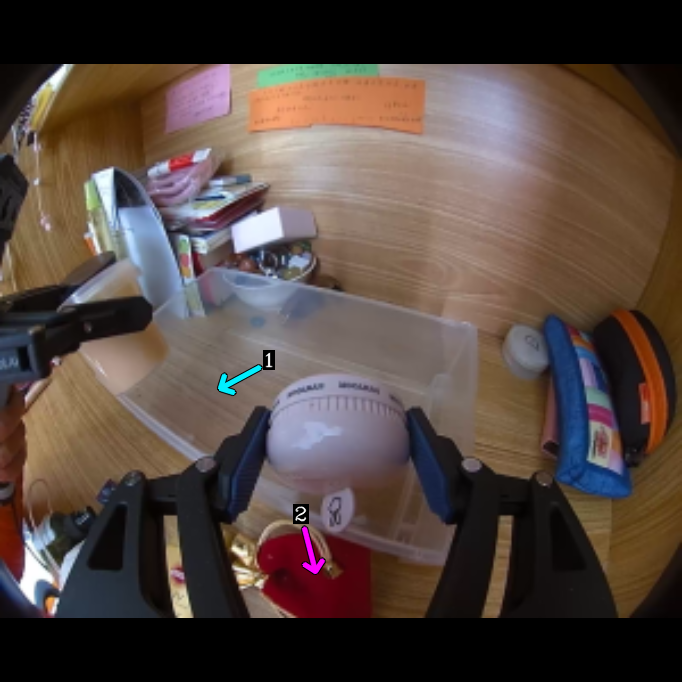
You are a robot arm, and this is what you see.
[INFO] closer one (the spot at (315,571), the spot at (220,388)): spot at (315,571)
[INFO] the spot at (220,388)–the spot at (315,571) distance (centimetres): 18
